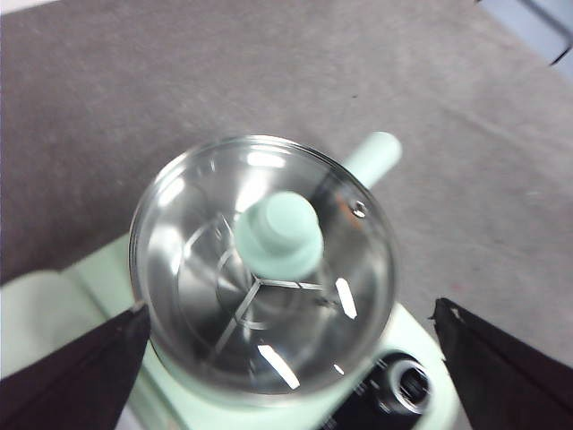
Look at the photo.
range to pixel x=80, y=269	28.4 centimeters
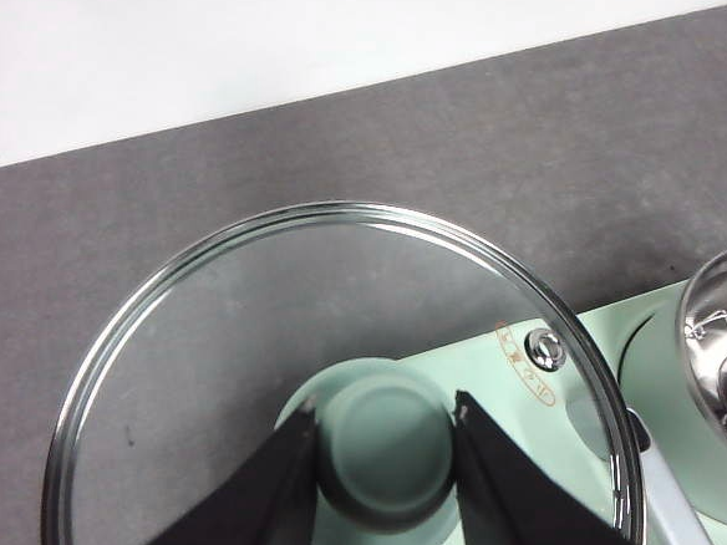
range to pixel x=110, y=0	42.2 centimeters
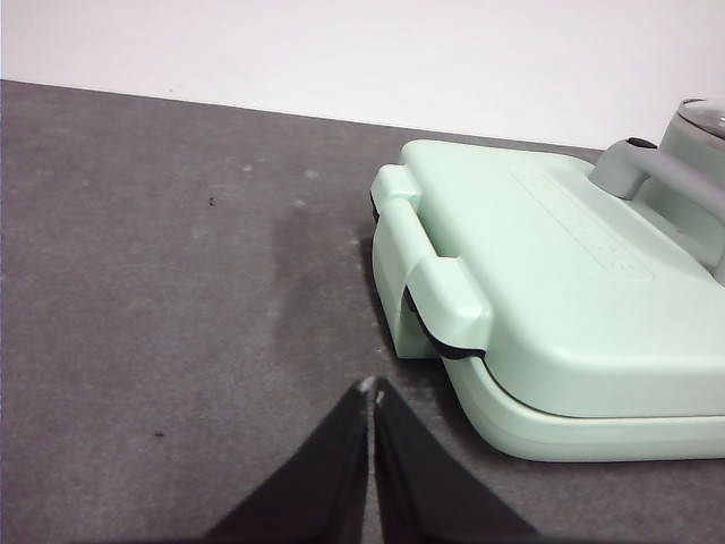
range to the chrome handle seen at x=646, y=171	32.6 centimeters
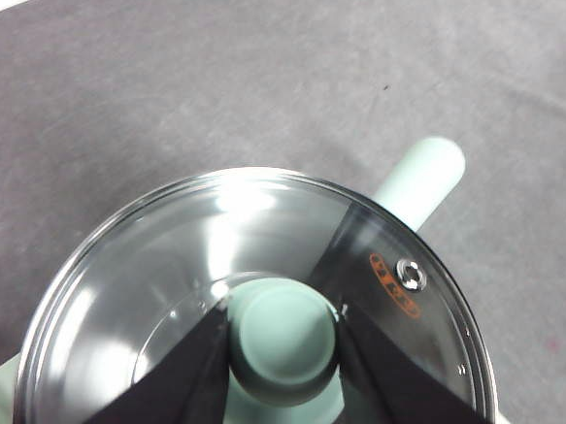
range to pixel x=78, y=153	34.4 centimeters
